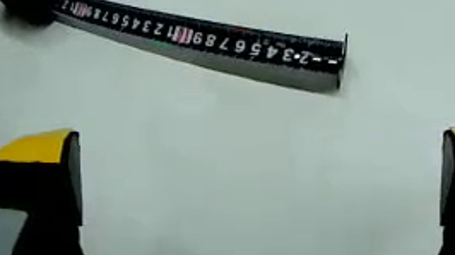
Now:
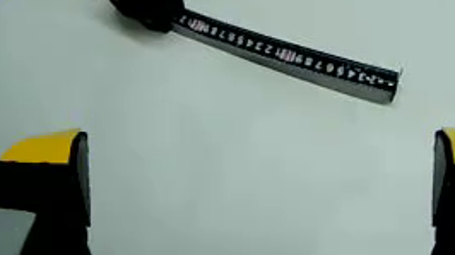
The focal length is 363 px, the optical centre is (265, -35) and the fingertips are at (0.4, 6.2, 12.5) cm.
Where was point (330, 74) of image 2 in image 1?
[241, 56]
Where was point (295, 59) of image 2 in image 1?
[192, 38]
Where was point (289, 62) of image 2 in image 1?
[185, 44]
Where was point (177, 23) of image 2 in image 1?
[58, 10]
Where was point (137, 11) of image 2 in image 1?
[17, 2]
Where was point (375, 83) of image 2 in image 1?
[305, 61]
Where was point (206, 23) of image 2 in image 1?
[88, 5]
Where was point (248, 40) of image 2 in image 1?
[135, 19]
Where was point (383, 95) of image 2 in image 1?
[321, 79]
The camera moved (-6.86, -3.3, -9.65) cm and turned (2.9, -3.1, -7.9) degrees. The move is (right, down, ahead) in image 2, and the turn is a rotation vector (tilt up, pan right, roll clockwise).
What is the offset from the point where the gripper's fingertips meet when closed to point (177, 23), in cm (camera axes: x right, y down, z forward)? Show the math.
Same point in image 1: (58, 10)
Lens distortion: too large to triangulate
Depth by eye ≈ 36.7 cm
Right of the camera ≈ -9.2 cm
Down from the camera ≈ 6.0 cm
Offset = (right, down, depth) - fingertips = (-9.2, 6.0, 36.7) - (0.4, 6.2, 12.5) = (-9.6, -0.2, 24.2) cm
Between the fingers? no
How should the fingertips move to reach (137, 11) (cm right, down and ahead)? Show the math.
Same point in image 1: (17, 2)
Lens distortion: too large to triangulate
Depth by eye ≈ 35.8 cm
Right of the camera ≈ -13.2 cm
Down from the camera ≈ 4.7 cm
Offset = (right, down, depth) - fingertips = (-13.2, 4.7, 35.8) - (0.4, 6.2, 12.5) = (-13.6, -1.5, 23.3) cm
Between the fingers? no
